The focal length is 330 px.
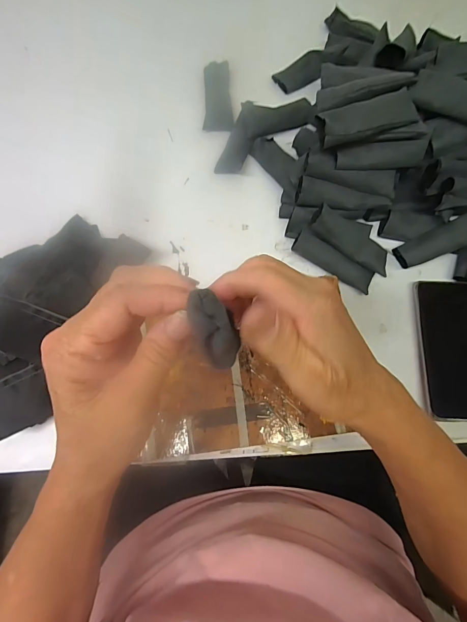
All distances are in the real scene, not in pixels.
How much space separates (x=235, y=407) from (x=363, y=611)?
18.9 cm

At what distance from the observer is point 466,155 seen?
0.361m

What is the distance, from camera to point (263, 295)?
17.2 centimetres

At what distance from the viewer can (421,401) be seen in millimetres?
371

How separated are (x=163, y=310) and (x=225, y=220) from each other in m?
0.296

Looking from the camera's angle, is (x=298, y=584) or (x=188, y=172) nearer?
(x=298, y=584)

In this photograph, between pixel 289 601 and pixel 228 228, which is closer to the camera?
pixel 289 601

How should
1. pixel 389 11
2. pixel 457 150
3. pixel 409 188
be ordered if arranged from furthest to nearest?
pixel 389 11, pixel 409 188, pixel 457 150

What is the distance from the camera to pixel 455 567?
21.6cm

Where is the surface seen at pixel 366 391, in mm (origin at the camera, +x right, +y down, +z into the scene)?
(71, 43, 177)

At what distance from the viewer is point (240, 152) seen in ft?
1.433

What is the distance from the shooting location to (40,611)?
0.195 m

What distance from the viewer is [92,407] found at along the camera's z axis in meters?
0.152

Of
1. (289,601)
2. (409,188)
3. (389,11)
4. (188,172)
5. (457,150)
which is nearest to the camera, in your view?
(289,601)

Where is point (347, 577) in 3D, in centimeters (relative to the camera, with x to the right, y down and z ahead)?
(8.0, 18.8, 23.2)

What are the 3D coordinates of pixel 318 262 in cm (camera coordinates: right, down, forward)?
(10.2, -5.8, 39.7)

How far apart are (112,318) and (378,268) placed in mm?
334

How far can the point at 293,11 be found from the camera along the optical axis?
553 millimetres

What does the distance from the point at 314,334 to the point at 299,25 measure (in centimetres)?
63.8

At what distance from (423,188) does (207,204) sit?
0.840 feet

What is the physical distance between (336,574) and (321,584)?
0.013 metres

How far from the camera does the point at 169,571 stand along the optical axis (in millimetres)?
278
